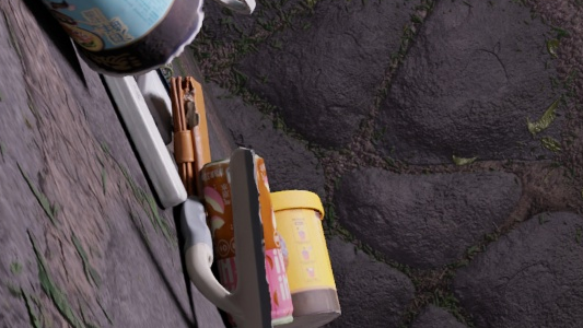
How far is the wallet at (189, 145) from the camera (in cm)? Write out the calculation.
Opposite edges: (188, 76), (195, 196)
Physical size: about 11.5 cm
Size in the image = sqrt((195 - 188)^2 + (196 - 76)^2) = 120 px
Focal length: about 1000 px
Distance = focal length * physical size / size in the image = 1000 * 11.5 / 120 = 95.8 cm
